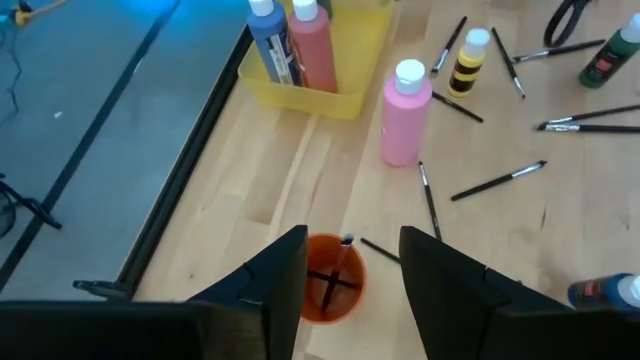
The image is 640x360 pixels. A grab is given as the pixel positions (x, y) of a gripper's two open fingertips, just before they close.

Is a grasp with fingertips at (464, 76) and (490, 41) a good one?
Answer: Yes

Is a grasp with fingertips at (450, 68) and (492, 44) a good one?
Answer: Yes

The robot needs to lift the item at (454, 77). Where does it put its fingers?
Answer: [[450, 52], [492, 61]]

